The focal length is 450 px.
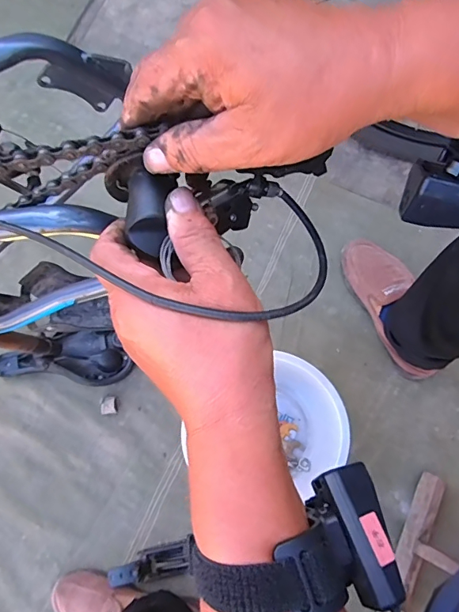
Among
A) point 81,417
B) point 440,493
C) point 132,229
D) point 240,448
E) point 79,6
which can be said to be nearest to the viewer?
point 240,448

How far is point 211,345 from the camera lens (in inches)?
8.54

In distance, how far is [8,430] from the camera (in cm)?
76.7

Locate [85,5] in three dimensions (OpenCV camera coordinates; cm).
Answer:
(-32.5, -67.7, 100.3)

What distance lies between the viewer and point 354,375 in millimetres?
772

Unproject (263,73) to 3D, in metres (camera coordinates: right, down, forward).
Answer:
(0.014, -0.097, 0.188)

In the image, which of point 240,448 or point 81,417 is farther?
point 81,417

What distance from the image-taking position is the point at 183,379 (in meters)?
0.225

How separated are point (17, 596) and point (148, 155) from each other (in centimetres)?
79.2

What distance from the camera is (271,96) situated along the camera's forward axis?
0.627 ft

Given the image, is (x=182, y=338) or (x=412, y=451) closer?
(x=182, y=338)

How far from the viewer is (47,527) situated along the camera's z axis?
739mm

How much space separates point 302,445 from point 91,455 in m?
0.364

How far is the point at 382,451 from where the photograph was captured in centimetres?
73.9

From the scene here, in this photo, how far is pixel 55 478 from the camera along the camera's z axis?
75.2cm

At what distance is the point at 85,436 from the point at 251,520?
0.637 meters

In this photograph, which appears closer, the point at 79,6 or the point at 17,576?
the point at 17,576

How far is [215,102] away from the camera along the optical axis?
8.09 inches

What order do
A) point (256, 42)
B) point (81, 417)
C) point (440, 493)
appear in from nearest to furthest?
point (256, 42) → point (440, 493) → point (81, 417)

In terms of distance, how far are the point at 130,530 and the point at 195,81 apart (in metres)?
0.724

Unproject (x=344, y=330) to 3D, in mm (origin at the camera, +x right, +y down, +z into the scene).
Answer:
(201, 43, 789)

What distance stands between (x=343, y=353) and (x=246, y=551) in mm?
612

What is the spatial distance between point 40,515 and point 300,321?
55.4 centimetres
